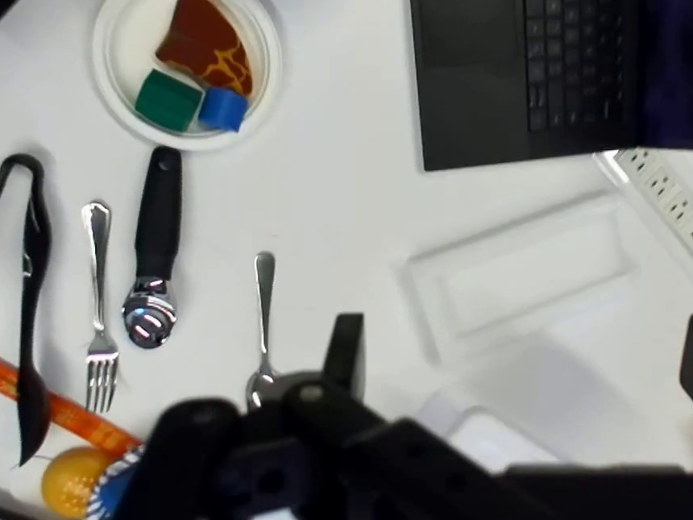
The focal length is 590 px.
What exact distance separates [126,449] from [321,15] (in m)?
0.454

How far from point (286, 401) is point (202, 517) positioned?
0.030 metres

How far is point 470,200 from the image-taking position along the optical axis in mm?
601

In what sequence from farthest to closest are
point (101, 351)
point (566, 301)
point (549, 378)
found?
point (549, 378), point (566, 301), point (101, 351)

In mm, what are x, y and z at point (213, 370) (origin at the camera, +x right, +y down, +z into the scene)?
(-130, 110, 603)

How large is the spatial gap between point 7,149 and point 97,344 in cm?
18.5

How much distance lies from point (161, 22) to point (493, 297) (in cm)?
40.1

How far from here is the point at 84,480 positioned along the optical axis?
0.580 meters

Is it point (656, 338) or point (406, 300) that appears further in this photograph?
point (656, 338)

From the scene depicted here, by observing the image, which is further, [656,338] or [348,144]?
[656,338]

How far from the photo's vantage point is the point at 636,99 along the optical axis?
0.590 meters

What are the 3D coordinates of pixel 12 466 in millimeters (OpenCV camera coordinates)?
(-314, 196, 598)

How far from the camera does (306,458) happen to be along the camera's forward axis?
0.363ft

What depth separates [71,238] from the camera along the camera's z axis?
1.827ft

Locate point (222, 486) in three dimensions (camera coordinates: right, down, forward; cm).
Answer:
(-2.1, 3.8, 10.2)

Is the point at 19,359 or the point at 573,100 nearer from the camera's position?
the point at 19,359

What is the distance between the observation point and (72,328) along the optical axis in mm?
574

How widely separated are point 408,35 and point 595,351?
41.0 centimetres

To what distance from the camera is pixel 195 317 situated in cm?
58.9

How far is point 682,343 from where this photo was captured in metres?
0.681

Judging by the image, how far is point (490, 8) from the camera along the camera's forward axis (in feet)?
1.815

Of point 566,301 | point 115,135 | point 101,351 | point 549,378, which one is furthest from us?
point 549,378

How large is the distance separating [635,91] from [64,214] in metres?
0.563
